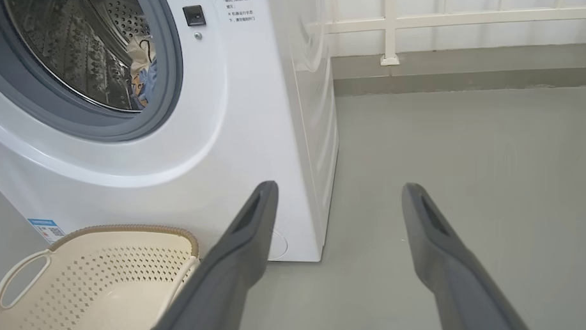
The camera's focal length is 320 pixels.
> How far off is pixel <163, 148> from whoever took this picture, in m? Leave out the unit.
0.501
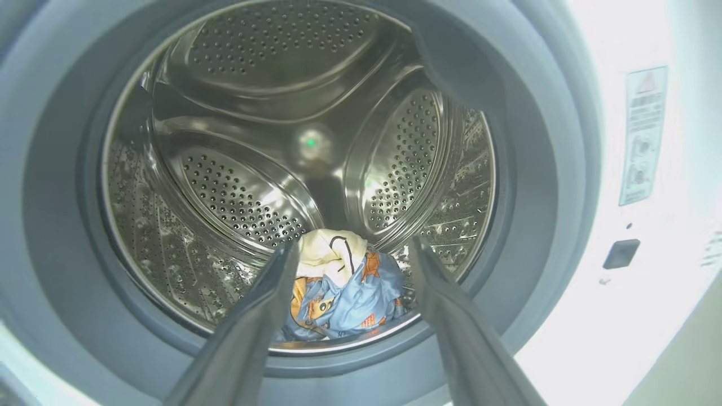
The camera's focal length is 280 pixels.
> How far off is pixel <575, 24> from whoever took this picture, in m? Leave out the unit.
0.112
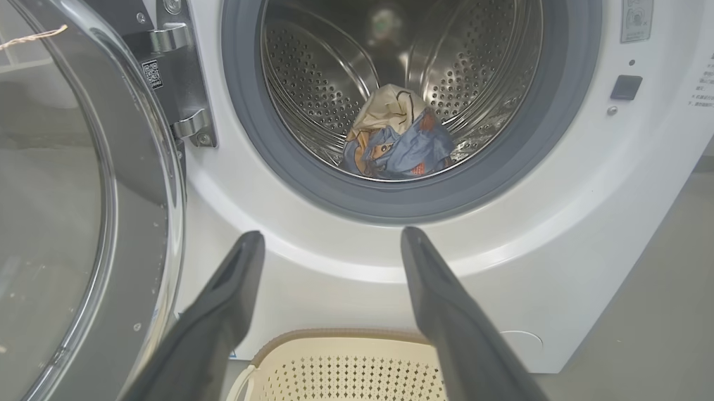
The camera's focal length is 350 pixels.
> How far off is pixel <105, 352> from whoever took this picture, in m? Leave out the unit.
0.211
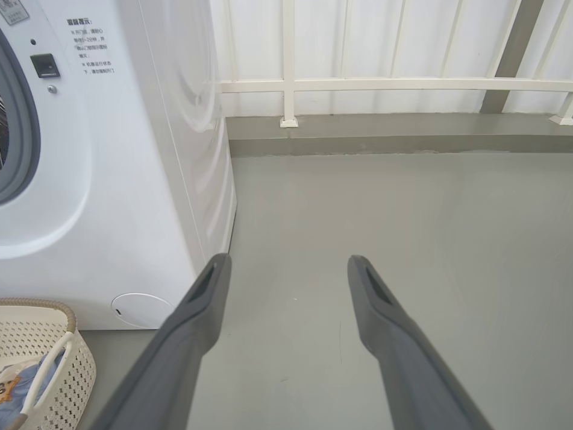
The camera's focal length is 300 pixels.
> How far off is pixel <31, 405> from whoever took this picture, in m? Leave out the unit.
0.322
